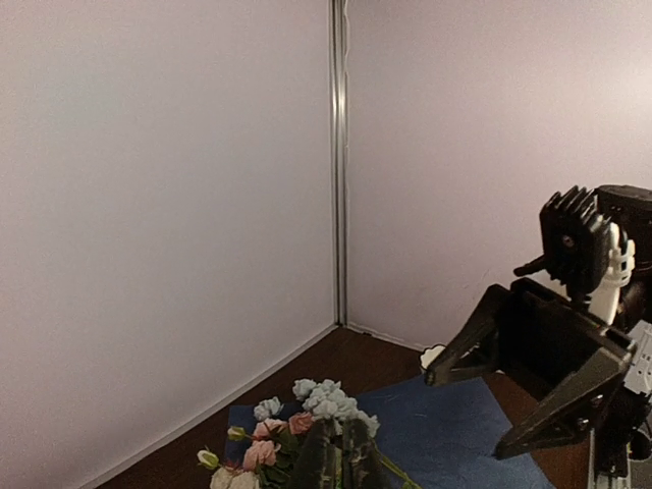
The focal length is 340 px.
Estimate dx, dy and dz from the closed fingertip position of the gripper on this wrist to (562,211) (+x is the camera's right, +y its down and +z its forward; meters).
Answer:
(0.117, -0.076, 0.057)

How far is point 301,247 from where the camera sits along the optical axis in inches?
33.26

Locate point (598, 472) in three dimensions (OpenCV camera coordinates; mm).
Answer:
(467, 384, 397)

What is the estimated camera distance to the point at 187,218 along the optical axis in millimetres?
571

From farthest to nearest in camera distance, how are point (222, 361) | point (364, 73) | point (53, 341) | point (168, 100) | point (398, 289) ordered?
point (398, 289), point (364, 73), point (222, 361), point (168, 100), point (53, 341)

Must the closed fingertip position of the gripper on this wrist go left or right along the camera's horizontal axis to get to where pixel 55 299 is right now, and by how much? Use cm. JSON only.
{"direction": "left", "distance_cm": 41.0}

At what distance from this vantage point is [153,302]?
533mm

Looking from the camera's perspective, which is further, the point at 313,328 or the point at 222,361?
the point at 313,328

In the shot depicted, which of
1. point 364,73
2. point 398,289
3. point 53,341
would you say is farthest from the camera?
point 398,289

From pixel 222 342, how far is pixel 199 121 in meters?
0.439

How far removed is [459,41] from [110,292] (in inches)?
33.96

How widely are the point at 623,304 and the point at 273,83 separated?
28.60 inches

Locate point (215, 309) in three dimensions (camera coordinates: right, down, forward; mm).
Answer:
(-237, 107, 651)

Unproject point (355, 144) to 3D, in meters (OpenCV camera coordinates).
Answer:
(0.054, -0.294, 0.874)

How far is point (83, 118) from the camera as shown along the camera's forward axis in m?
0.381

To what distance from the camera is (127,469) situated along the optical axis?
1.501ft

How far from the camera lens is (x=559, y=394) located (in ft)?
0.466

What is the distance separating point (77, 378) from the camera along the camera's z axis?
0.417 metres

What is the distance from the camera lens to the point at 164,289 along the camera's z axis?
1.801 feet

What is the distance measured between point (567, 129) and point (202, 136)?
2.393 feet

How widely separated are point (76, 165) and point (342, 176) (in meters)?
0.660

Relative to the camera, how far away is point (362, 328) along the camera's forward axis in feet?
3.331

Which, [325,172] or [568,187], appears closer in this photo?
[568,187]

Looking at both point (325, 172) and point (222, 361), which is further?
point (325, 172)

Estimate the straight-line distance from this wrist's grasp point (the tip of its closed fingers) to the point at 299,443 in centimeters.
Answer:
50.6

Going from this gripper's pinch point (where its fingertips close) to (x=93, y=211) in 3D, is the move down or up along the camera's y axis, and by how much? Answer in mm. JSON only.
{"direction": "up", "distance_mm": 119}

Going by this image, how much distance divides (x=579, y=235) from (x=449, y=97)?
669 millimetres
